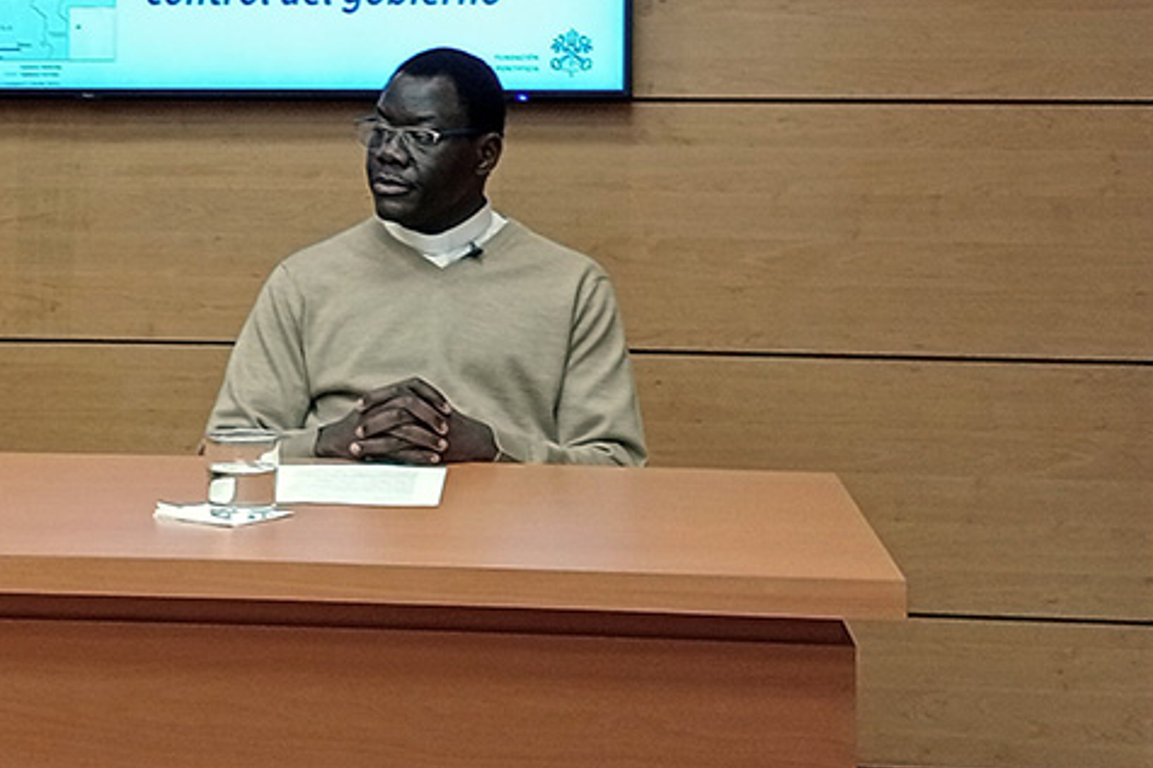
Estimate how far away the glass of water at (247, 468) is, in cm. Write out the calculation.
Edges: (243, 427), (243, 509)
Physical size: about 11.0 cm
Size in pixels = 509 - 427 = 82 px
Focal length: about 2090 px
Depth = focal length * physical size / size in pixels = 2090 * 11.0 / 82 = 280.4 cm
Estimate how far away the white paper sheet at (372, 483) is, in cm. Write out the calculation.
Edges: (275, 484), (444, 486)
Physical size: about 21.8 cm
Size in pixels = sqrt((444 - 275)^2 + (486 - 484)^2) = 169 px
Depth = focal length * physical size / size in pixels = 2090 * 21.8 / 169 = 269.6 cm
